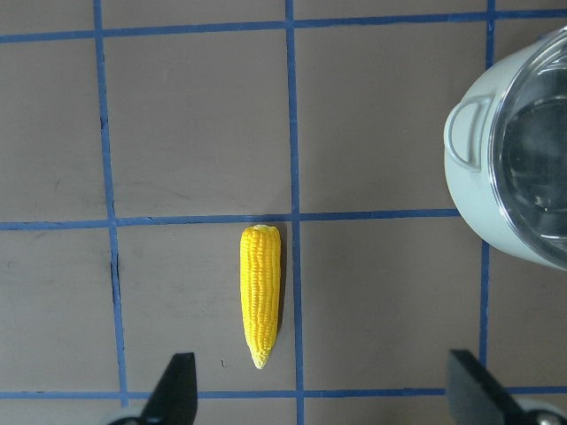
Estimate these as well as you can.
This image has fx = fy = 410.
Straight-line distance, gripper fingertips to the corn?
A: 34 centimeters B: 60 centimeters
A
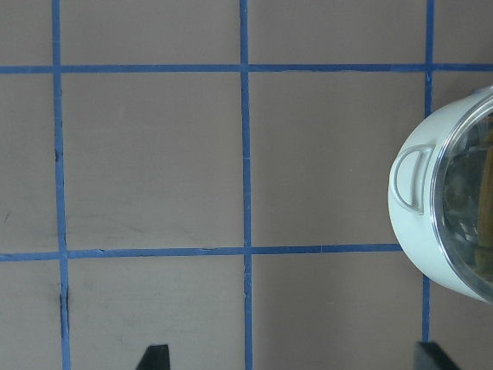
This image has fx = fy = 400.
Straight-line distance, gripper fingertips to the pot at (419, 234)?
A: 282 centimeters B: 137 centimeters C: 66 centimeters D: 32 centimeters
D
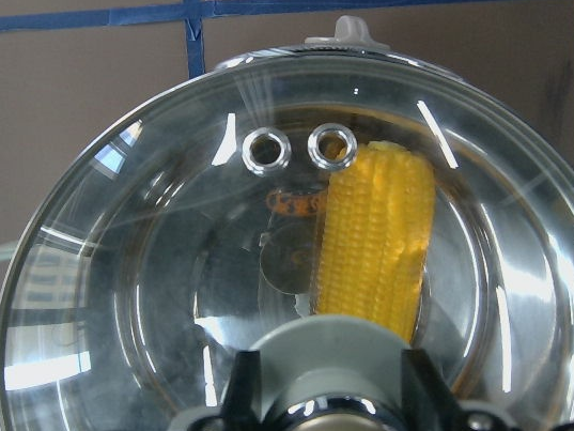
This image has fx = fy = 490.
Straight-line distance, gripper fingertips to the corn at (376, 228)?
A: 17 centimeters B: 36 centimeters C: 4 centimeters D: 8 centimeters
D
